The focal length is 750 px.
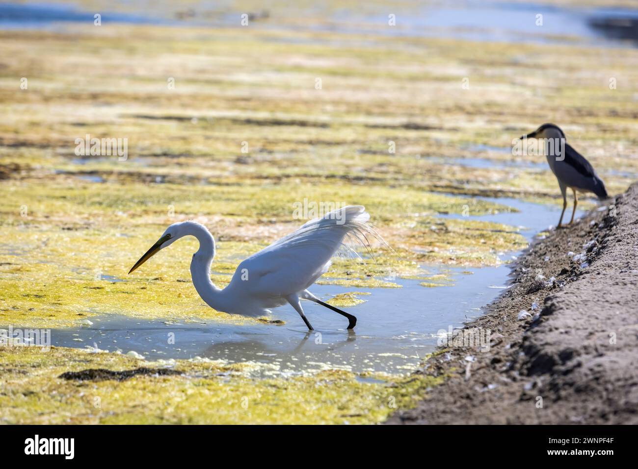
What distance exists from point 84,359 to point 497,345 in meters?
3.75

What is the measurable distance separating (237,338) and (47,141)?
13291 millimetres

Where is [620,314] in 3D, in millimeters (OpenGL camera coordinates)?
(2512, -667, -6254)

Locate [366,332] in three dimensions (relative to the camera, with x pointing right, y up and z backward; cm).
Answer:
(50, -104, -796)

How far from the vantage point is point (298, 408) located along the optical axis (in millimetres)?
5852

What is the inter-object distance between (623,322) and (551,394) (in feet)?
3.96

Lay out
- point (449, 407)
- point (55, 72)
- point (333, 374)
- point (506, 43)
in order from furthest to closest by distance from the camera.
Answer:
point (506, 43) → point (55, 72) → point (333, 374) → point (449, 407)

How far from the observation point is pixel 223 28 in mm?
56312

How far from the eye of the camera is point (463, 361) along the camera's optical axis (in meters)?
6.61

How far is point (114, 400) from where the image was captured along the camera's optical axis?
5824 millimetres

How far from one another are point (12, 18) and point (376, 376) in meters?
55.9

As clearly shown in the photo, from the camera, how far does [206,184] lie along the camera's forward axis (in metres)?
15.4

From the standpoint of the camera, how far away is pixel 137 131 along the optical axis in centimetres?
2081

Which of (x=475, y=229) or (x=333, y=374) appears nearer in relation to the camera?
(x=333, y=374)

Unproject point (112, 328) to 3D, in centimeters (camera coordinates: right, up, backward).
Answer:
(-215, -97, -779)

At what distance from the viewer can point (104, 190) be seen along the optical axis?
14445 mm

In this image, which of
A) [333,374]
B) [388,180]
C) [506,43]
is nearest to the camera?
[333,374]

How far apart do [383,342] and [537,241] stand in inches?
202

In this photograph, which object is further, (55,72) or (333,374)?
(55,72)

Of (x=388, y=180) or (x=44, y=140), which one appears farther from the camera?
(x=44, y=140)

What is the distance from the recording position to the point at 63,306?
27.5 feet

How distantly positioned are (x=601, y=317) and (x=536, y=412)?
1522 mm
